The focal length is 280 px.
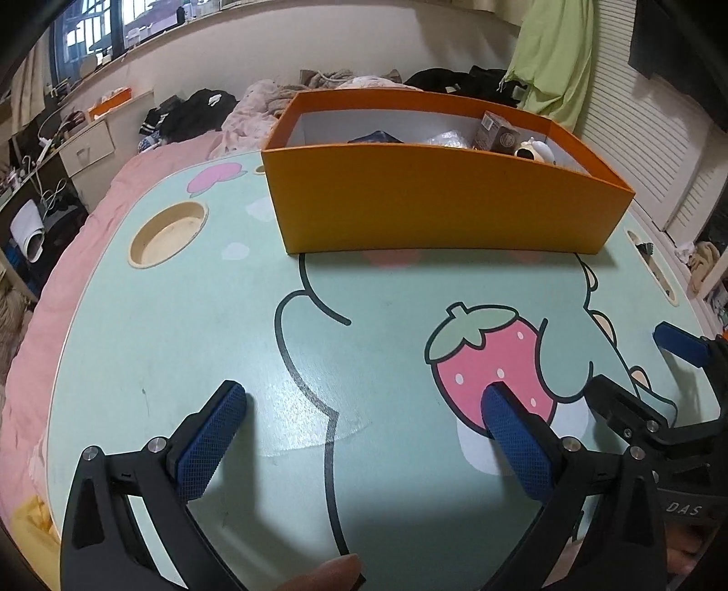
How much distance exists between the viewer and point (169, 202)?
0.737 feet

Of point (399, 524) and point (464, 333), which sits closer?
point (399, 524)

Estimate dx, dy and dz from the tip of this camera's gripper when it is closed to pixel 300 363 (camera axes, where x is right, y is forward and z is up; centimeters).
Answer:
(-3.2, 0.5, 0.4)

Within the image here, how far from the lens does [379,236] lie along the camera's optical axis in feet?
0.567

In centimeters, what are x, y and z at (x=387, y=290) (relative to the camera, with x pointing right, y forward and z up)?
(1.3, 16.2, 0.7)

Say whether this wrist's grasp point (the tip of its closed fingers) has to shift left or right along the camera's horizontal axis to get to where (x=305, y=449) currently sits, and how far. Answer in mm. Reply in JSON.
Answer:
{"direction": "left", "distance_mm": 26}

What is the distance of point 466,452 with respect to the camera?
4.28 inches

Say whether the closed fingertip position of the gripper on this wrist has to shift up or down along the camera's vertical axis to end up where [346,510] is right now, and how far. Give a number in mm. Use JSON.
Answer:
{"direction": "down", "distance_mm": 54}

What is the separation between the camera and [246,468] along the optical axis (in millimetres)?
104

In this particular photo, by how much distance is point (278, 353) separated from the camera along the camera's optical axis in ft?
0.456

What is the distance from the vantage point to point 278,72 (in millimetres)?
859

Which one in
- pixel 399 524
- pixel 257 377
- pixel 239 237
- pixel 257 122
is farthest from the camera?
pixel 257 122

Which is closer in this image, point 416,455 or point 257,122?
point 416,455

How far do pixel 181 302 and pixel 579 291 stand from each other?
28.1 centimetres

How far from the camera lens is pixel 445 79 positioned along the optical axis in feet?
3.008

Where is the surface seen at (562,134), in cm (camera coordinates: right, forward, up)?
(20.4, 19.6, 17.2)

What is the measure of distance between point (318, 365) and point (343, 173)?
9.9cm

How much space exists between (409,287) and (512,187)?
89 millimetres

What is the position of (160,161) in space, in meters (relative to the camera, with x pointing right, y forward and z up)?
(-0.706, 0.691, 0.486)

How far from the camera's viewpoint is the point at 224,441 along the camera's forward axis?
0.093 m

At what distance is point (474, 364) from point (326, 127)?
0.234 meters

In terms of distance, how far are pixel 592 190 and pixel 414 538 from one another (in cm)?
22.9

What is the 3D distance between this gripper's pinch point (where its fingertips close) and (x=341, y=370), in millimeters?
12

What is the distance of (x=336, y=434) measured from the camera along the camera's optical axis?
0.115 m

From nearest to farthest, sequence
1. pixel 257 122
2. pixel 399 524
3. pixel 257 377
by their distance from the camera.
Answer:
pixel 399 524, pixel 257 377, pixel 257 122

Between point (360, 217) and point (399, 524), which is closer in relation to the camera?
point (399, 524)
